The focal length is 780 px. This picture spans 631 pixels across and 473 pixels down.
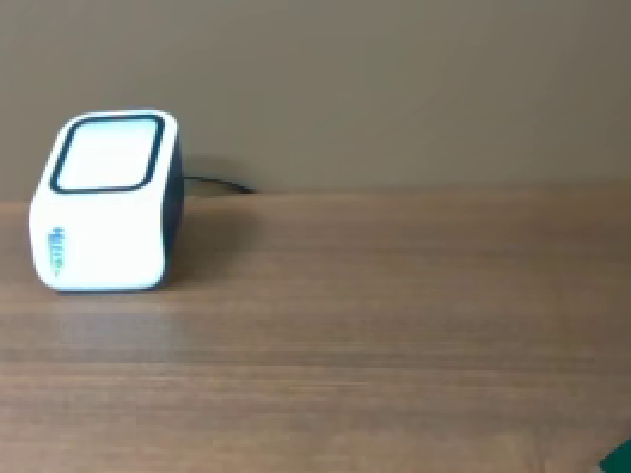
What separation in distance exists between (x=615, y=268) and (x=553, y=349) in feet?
0.334

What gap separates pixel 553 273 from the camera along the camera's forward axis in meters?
0.496

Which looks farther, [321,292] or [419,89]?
[419,89]

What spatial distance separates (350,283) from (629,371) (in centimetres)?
17.3

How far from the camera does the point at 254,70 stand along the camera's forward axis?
59.2cm

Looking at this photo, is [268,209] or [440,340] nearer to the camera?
[440,340]

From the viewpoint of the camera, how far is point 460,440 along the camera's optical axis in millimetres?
369

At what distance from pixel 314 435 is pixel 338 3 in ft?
1.074

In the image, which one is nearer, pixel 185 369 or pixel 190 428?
pixel 190 428

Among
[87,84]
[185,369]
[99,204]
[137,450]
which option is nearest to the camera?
[137,450]

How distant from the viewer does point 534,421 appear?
1.240ft

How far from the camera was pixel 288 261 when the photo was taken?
0.532m

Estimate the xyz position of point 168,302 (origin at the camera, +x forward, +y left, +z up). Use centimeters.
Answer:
(49.3, 9.4, -4.2)

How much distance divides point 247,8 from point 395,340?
0.279m

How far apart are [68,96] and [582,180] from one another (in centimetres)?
41.4

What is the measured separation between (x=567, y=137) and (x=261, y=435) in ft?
1.181

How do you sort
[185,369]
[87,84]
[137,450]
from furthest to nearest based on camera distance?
[87,84]
[185,369]
[137,450]

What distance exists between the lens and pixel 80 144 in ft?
1.758

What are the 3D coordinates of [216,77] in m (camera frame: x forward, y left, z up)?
(0.597, 0.078, 0.124)

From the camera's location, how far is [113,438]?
15.10 inches

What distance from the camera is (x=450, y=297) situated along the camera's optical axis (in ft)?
1.575

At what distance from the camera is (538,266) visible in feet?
1.662

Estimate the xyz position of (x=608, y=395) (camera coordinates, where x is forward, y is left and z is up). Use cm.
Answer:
(39.1, -14.4, -7.8)
